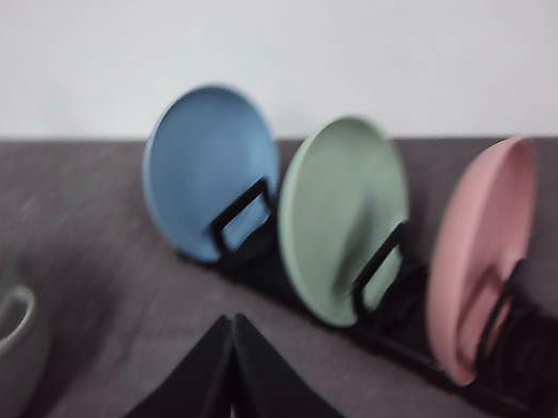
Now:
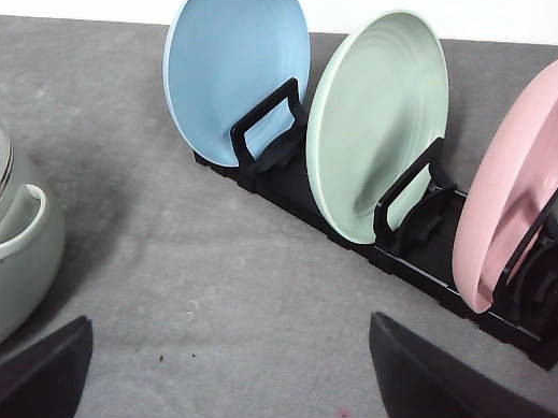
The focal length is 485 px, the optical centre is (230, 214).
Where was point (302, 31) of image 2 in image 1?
[266, 139]
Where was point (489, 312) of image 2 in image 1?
[473, 384]
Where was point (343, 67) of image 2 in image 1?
[307, 163]
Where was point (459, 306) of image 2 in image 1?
[444, 381]
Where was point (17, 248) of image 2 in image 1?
[5, 352]
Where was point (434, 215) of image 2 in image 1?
[410, 294]
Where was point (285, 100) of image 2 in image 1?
[258, 198]
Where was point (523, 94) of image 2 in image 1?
[464, 176]
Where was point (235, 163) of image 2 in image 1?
[217, 257]
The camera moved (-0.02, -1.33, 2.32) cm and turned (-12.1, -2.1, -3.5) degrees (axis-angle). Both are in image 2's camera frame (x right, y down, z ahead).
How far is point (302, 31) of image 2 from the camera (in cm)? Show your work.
Same point in image 1: (266, 139)
Lens distortion: small
With the camera's turn undone = (266, 139) rotated by (12.1, 2.1, 3.5) degrees = (295, 32)
Disparity in x = 295 - 302 = -7 px, too small to triangulate
Depth ≈ 54.5 cm
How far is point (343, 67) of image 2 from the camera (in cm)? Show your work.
Same point in image 1: (307, 163)
Lens distortion: small
With the camera's turn undone = (307, 163) rotated by (12.1, 2.1, 3.5) degrees = (336, 61)
Disparity in x = 336 - 343 = -7 px, too small to triangulate
Depth ≈ 38.3 cm
